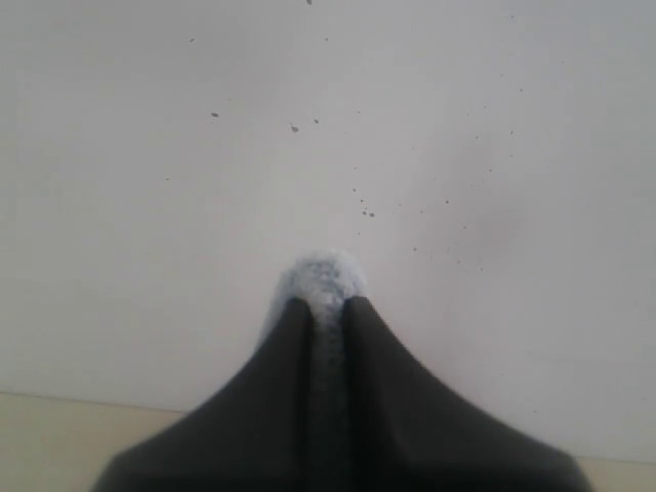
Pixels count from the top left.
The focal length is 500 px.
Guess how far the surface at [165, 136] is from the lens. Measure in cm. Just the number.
61

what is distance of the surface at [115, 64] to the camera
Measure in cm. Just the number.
59

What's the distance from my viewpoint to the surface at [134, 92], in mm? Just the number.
596

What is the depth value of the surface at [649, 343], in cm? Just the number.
69

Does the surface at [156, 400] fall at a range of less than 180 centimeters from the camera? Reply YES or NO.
YES.

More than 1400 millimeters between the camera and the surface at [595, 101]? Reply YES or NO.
NO.

